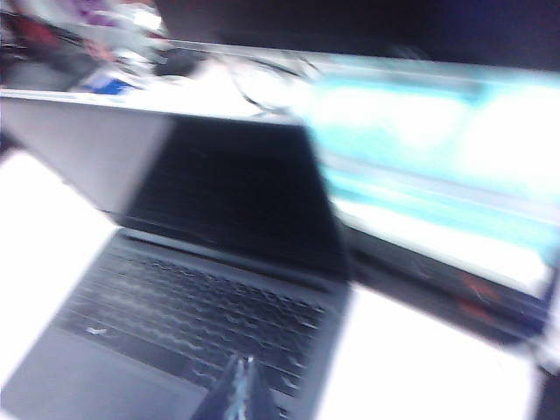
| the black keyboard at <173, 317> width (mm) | 107 |
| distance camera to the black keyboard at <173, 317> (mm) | 415 |
